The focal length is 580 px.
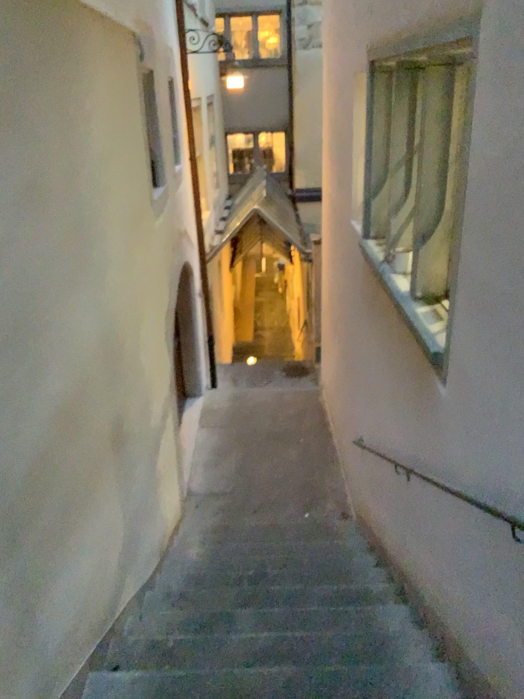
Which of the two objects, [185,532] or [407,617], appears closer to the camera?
[407,617]

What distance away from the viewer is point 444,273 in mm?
2984

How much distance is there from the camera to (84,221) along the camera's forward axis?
2.59 meters

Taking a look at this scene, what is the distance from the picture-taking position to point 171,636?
2.90 metres

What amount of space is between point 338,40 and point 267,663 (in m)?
4.58

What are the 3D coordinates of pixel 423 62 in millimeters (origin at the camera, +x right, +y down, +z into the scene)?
(872, -1500, 3129)

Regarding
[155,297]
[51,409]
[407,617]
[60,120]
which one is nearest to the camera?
[51,409]

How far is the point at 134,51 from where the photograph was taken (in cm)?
390

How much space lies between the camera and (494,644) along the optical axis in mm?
2092

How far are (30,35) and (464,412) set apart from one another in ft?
6.94

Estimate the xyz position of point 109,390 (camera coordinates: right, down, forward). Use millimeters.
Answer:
(-765, 245, 2934)

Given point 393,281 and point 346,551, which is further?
point 346,551

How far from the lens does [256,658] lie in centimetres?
261

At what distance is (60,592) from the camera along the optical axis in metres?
2.18

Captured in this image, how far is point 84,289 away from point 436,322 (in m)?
1.67

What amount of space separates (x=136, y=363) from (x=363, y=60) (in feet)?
9.23

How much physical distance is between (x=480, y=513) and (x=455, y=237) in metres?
1.10

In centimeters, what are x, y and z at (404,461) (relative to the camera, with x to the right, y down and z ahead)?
(85, 71, 345)

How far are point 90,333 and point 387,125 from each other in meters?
2.44

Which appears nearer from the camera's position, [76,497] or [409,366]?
[76,497]

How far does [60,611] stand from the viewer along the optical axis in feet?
7.13

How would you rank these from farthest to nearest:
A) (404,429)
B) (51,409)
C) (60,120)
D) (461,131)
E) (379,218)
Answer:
(379,218) > (404,429) > (461,131) > (60,120) > (51,409)

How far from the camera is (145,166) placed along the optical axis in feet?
13.5
